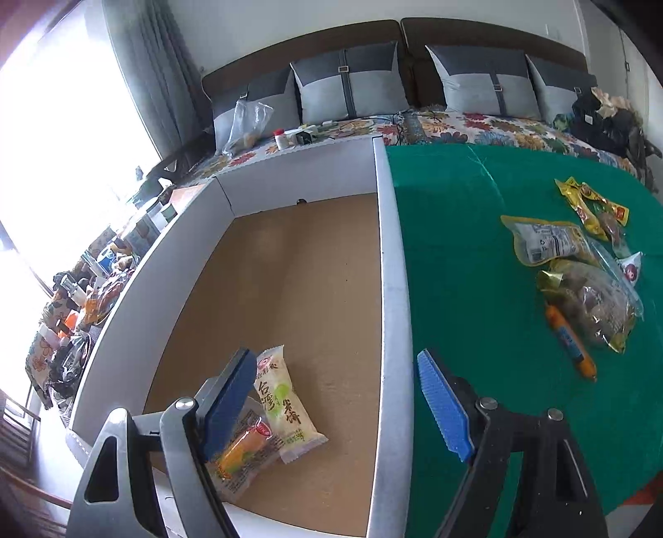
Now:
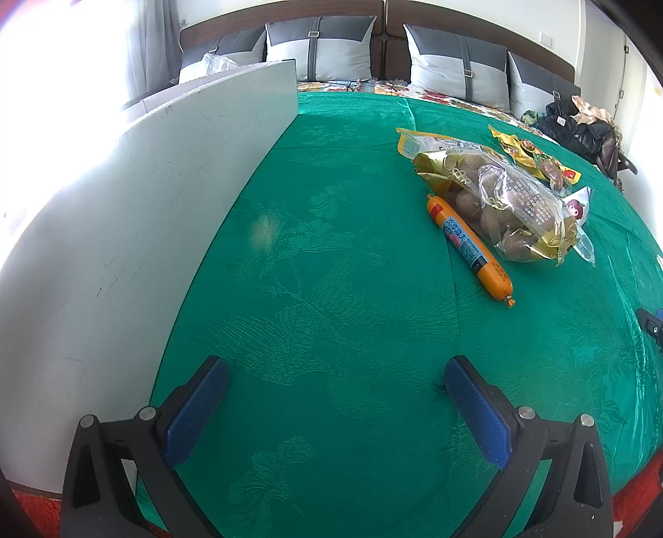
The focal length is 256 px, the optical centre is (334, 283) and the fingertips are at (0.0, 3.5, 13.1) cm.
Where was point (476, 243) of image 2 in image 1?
[577, 344]
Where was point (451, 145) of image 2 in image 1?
[547, 236]
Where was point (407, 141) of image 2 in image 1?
[520, 243]
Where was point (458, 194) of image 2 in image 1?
[565, 301]
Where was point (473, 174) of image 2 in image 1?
[576, 288]
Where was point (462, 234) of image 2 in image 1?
[570, 338]
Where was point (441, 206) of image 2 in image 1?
[556, 315]
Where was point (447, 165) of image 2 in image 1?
[562, 288]
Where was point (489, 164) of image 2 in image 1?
[587, 281]
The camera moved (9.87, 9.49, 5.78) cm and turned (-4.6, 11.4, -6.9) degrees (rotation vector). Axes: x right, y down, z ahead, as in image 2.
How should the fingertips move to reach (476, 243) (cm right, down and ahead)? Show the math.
Same point in image 1: (577, 344)
Lens distortion: too large to triangulate
Depth by eye ~ 14.1 cm
Right of the camera ~ 8.9 cm
Down from the camera ~ -2.5 cm
From the fingertips = (right, down, depth) - fingertips = (8.9, -2.5, 14.1) - (0.0, 3.5, 13.1) = (8.9, -6.0, 1.0) cm
Between the fingers? no
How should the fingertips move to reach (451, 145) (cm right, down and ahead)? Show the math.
Same point in image 1: (547, 236)
Lens distortion: too large to triangulate
Depth by eye ~ 21.9 cm
Right of the camera ~ 12.2 cm
Down from the camera ~ -14.5 cm
From the fingertips = (right, down, depth) - fingertips = (12.2, -14.5, 21.9) - (0.0, 3.5, 13.1) = (12.2, -18.0, 8.8) cm
Between the fingers? no
